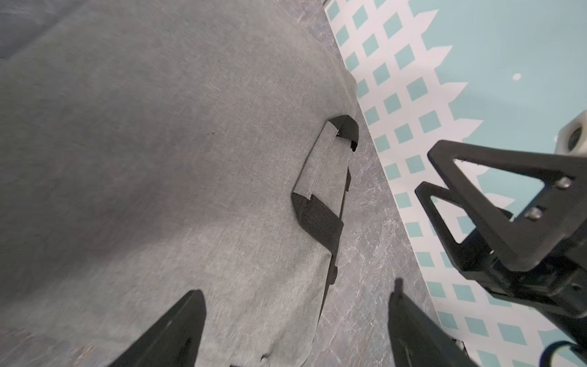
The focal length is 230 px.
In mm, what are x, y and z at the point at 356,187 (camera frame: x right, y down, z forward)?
(105, 5, 376)

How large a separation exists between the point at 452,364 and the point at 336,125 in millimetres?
293

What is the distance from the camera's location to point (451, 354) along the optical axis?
6.4 centimetres

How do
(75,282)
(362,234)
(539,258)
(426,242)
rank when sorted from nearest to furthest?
(539,258)
(75,282)
(362,234)
(426,242)

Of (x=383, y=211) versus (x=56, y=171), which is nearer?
(x=56, y=171)

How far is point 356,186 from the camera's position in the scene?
1.237 feet

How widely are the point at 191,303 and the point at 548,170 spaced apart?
21.0 centimetres

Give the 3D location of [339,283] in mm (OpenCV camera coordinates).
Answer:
(61, 124, 304)

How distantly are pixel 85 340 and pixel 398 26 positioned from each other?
1.833 feet

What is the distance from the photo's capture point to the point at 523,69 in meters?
0.308

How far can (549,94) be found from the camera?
295 mm

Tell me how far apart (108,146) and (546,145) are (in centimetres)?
50.2

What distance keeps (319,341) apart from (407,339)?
0.716 feet

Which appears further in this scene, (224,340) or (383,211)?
(383,211)

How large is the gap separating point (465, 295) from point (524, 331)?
84 mm

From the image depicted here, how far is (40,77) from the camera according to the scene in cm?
15.0

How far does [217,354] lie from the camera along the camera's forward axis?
0.177 m

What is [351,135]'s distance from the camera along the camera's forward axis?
0.341m

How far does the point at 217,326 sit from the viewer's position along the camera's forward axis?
17.9 centimetres

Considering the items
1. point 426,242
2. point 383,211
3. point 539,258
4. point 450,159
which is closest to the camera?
point 539,258

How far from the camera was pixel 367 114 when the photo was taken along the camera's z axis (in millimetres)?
495

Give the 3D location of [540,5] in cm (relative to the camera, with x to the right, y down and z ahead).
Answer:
(32.0, -21.7, 28.6)

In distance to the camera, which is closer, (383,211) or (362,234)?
(362,234)
